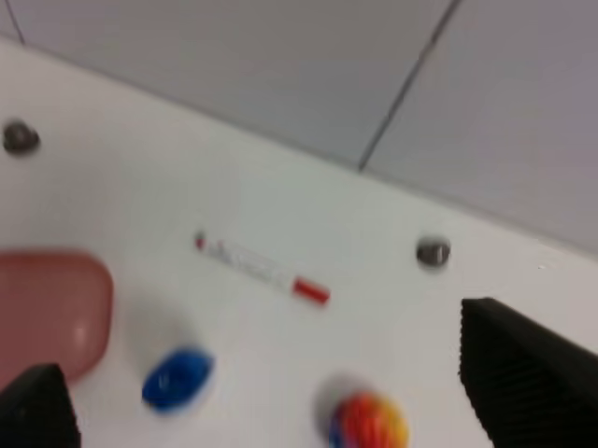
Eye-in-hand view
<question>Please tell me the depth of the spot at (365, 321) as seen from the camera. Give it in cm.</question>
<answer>around 59 cm</answer>
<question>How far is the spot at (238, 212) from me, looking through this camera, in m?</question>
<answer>around 0.63 m</answer>
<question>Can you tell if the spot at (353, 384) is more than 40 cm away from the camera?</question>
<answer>yes</answer>
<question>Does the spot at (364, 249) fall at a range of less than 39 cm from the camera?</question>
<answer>no</answer>
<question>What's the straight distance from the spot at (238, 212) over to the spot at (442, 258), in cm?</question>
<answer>around 23 cm</answer>
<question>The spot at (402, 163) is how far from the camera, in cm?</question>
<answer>around 57 cm</answer>
